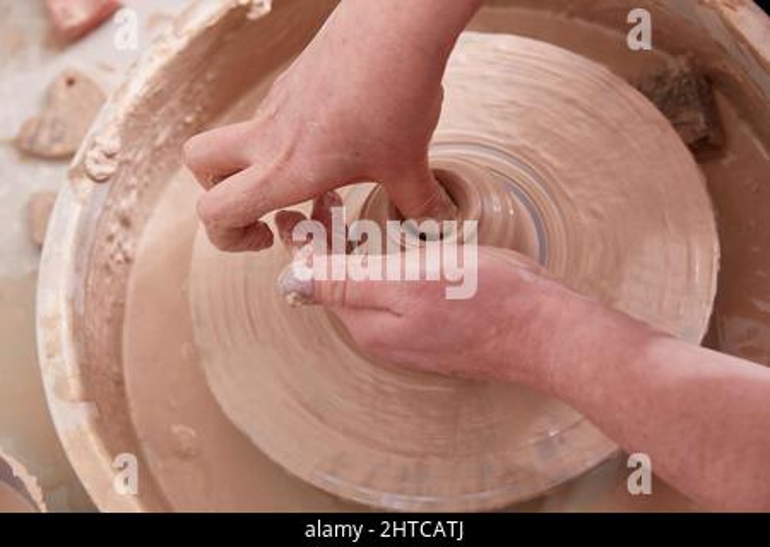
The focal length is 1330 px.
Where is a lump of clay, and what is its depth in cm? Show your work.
Location: (687, 105)
Edge pixels: (661, 70), (717, 147)
Apparent size = sqrt((717 - 661)**2 + (147 - 70)**2) = 95 px
True size ~ 5.5 cm
Distance from the camera = focal length * true size / apparent size = 1330 * 5.5 / 95 = 77.0 cm
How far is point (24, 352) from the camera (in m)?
0.816
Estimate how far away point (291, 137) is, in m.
0.607
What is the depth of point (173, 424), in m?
0.746
